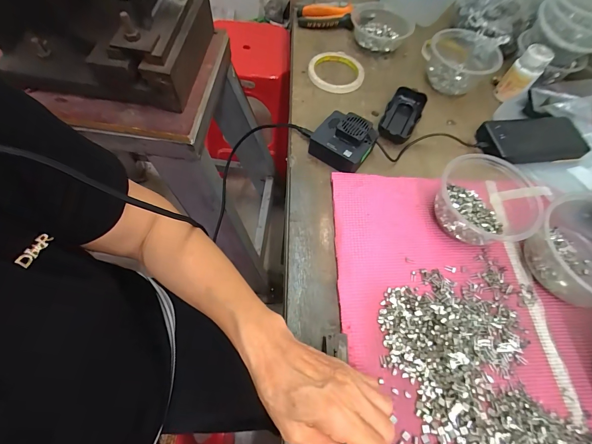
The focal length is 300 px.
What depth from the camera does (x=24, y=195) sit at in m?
0.18

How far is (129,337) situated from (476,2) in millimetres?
798

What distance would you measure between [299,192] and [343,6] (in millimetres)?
417

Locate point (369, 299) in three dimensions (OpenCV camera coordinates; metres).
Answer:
(0.084, 0.088, 0.341)

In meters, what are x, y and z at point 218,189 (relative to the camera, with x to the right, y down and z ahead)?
(-0.158, -0.068, 0.616)

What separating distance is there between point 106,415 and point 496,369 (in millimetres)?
413

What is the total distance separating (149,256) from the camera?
322mm

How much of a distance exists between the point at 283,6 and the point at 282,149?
807 mm

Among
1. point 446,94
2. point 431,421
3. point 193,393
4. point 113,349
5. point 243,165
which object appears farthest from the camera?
point 243,165

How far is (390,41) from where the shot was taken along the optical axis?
533 mm

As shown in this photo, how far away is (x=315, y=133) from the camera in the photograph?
42.3 cm

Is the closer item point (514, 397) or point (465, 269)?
point (514, 397)

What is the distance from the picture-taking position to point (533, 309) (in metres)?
0.35

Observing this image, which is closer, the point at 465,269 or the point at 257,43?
the point at 465,269

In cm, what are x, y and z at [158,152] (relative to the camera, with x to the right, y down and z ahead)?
(-24.6, -12.5, 53.6)

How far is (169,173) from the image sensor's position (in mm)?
583

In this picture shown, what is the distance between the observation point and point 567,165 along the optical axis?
1.501 ft

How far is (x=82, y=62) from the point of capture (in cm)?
48.4

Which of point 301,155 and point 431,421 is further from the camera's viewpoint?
point 301,155

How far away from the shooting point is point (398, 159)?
17.89 inches

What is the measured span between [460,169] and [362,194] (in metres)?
0.13

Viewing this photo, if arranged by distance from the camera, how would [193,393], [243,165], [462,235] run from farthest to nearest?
[243,165] → [193,393] → [462,235]

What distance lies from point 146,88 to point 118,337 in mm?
367
